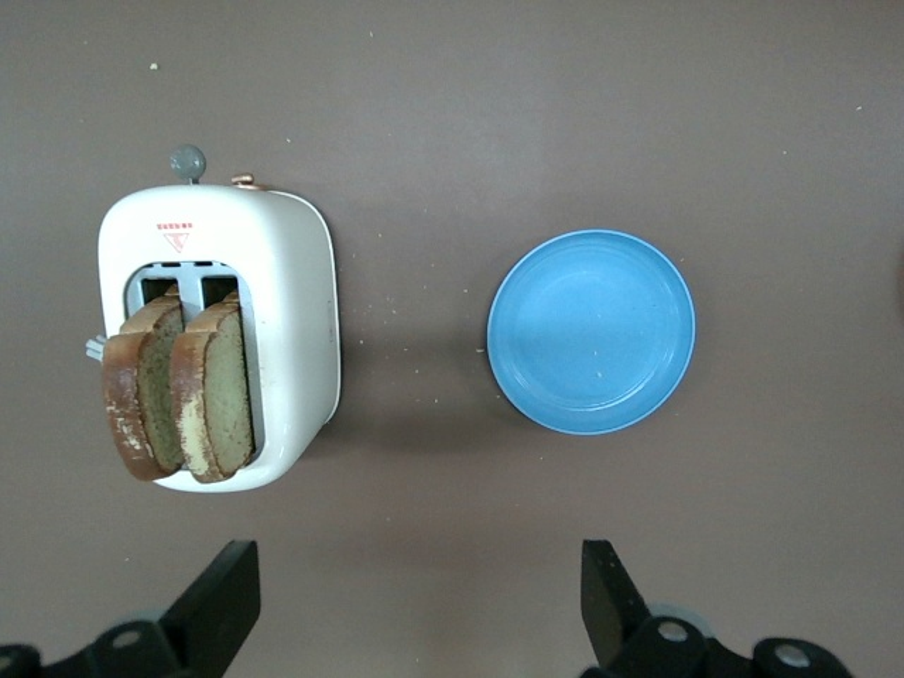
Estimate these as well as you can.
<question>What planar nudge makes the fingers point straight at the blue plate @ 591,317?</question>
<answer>141 millimetres right, 57 millimetres up</answer>
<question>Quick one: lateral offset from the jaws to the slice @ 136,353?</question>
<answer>178 millimetres left</answer>
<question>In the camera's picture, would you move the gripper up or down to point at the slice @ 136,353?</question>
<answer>up</answer>
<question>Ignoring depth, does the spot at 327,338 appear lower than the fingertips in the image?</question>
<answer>no</answer>
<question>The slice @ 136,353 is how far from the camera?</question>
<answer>~319 millimetres</answer>
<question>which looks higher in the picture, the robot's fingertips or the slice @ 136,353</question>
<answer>the slice @ 136,353</answer>
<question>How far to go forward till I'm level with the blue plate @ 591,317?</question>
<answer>~377 millimetres</answer>
